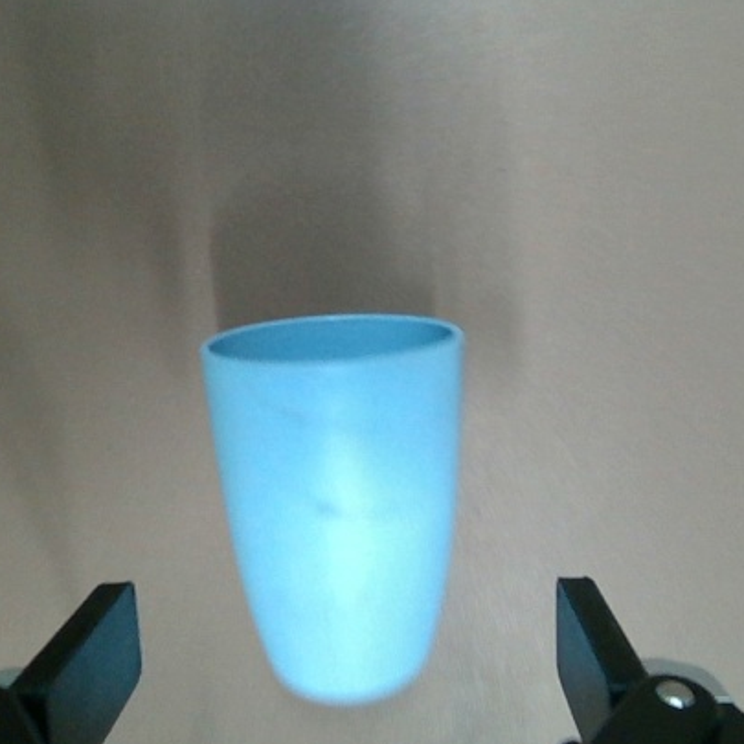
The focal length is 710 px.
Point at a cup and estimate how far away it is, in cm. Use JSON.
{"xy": [337, 408], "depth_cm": 17.0}
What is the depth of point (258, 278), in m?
0.242
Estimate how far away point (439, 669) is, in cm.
26.1
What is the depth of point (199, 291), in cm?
24.5
